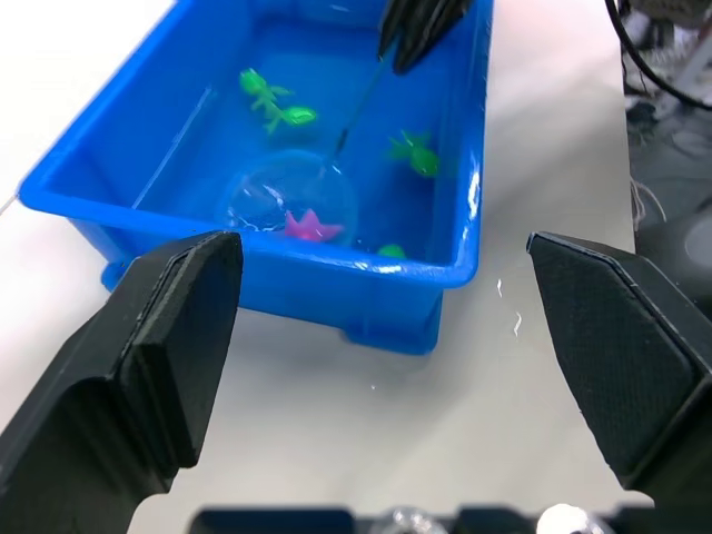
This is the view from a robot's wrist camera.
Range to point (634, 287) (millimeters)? 66 mm
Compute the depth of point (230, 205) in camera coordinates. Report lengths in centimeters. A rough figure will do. 23 cm
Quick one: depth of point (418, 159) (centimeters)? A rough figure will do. 24 cm
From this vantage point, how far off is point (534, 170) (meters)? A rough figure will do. 0.26 m
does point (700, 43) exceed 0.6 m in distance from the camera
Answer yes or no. Yes
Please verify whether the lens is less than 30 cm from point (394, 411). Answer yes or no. Yes
